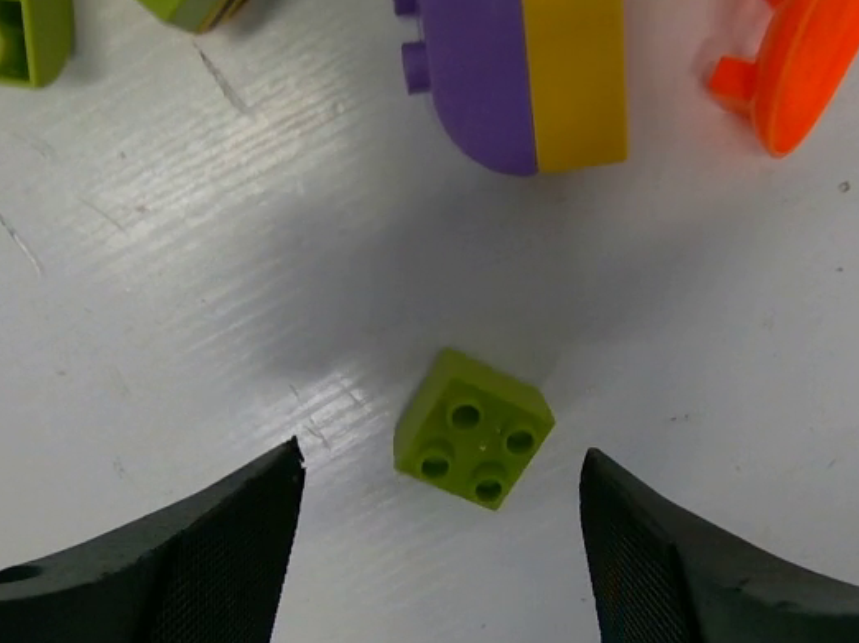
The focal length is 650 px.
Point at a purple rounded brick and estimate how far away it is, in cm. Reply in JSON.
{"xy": [471, 63], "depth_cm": 12.3}
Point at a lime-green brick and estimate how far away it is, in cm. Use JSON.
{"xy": [474, 425], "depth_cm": 16.5}
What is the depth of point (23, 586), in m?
0.068
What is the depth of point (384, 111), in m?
0.153
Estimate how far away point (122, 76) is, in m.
0.145
